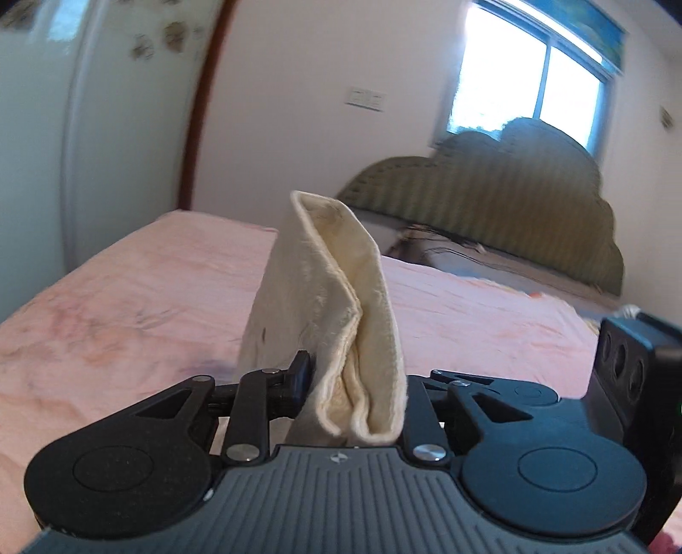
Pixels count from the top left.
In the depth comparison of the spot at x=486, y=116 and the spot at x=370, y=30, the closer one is the spot at x=370, y=30.
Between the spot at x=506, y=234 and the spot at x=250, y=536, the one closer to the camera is the spot at x=250, y=536.
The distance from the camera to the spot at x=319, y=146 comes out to 1.36m.
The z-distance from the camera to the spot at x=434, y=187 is 1.40m.
